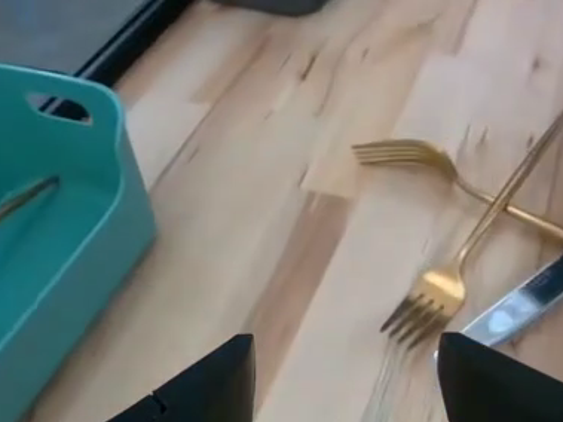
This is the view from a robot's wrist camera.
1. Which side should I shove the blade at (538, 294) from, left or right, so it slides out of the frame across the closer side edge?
Left
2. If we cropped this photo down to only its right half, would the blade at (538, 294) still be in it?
Yes
